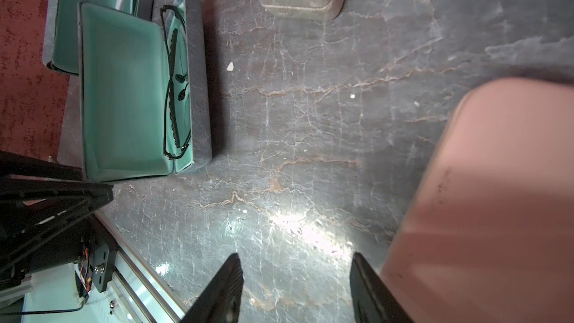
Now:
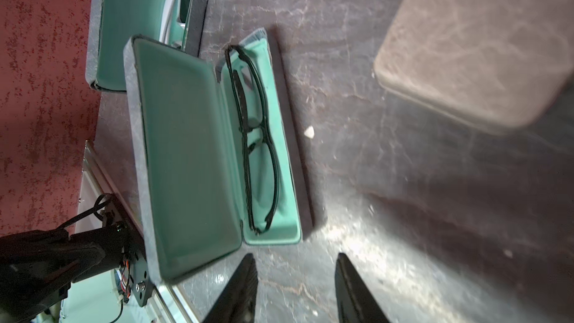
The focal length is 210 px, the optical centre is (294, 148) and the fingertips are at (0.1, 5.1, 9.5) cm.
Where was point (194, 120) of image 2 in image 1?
[135, 71]
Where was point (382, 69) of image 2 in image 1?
out of view
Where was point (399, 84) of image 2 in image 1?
out of view
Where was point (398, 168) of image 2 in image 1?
[287, 67]
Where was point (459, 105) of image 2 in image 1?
out of view
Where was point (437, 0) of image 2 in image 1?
out of view
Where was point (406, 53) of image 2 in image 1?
out of view
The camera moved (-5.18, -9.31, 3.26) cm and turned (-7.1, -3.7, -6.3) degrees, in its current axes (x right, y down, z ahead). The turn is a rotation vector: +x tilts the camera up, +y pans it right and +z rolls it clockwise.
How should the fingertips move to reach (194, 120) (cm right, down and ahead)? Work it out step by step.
Same point in image 1: (135, 71)
Lens distortion: small
Corrected for the turn = (135, 71) rotated by (7.1, 3.7, 6.3) degrees = (158, 27)
Parallax in y = 27 - 120 = -93 px
Pixels from centre = 27 - 148 = -121 px
Depth = (focal length * move down - pixels from centre * move ahead) / parallax = (210 * (-9.31) - (-121) * 3.26) / (-93) = (-1955.1 - (-394.46)) / (-93) = -1560.64 / (-93) = 16.8 cm
Right of the camera ≈ -8.0 cm
Down from the camera ≈ -2.1 cm
Offset = (right, down, depth) - fingertips = (-8.0, -2.1, 16.8) - (0.1, 5.1, 9.5) = (-8.1, -7.2, 7.3) cm
Is that point where the fingertips would close? no
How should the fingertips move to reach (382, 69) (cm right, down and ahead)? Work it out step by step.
Same point in image 1: out of view, so can't triangulate
Depth by eye ≈ 10.3 cm
Right of the camera ≈ 4.4 cm
Down from the camera ≈ -3.6 cm
Offset = (right, down, depth) - fingertips = (4.4, -3.6, 10.3) - (0.1, 5.1, 9.5) = (4.3, -8.7, 0.8) cm
Is that point where the fingertips would close? no
